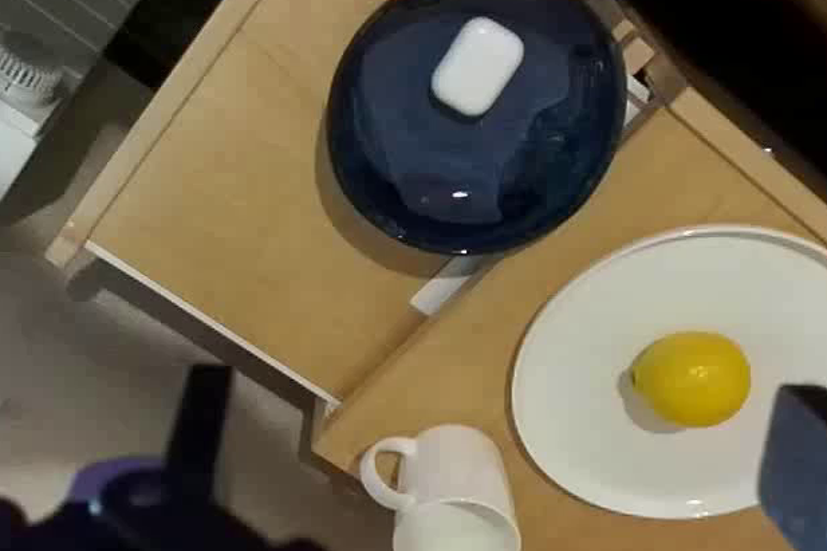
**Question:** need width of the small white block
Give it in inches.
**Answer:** 1.8 inches

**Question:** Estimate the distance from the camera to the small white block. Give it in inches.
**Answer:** 25.1 inches

